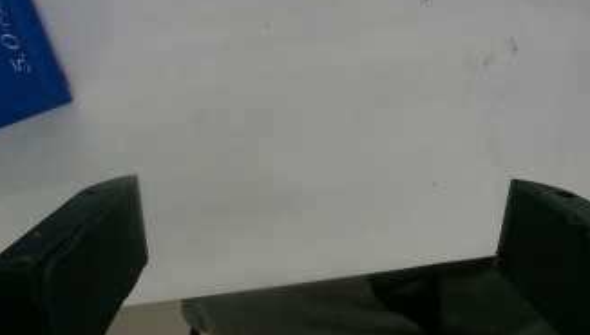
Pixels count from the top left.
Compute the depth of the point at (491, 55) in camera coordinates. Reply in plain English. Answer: 199 millimeters, roughly.
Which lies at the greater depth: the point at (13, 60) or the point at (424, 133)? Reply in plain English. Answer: I think the point at (424, 133).
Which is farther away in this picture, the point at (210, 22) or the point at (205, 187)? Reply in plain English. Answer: The point at (205, 187) is further.
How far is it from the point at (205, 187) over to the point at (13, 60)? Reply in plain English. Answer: Around 108 millimeters, point to point.
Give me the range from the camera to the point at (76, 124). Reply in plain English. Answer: Around 208 millimeters.
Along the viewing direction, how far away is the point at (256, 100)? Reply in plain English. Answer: It's 205 millimeters away.
